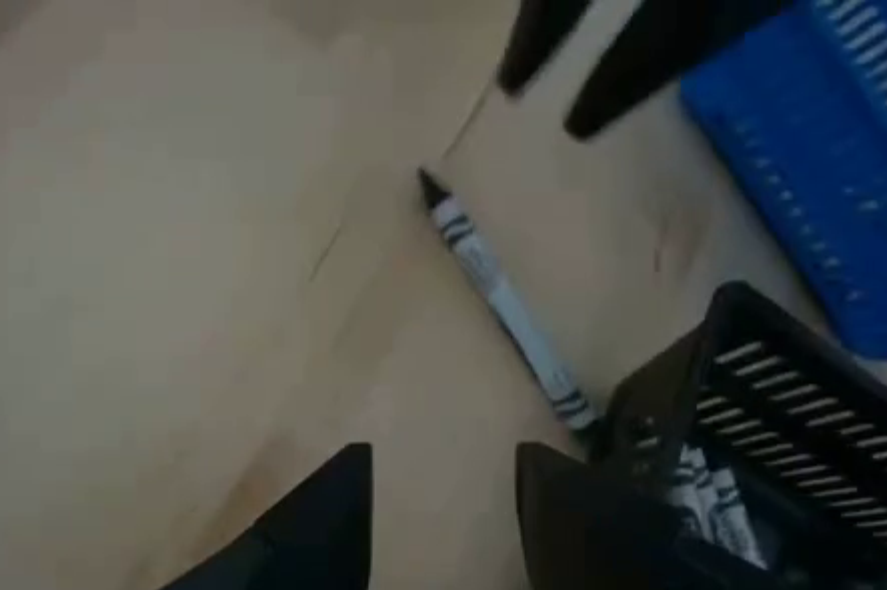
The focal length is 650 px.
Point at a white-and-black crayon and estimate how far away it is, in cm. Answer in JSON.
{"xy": [573, 407], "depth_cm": 19.3}
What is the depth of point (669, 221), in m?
0.22
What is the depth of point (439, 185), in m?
0.19
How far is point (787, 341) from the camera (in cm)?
15.9
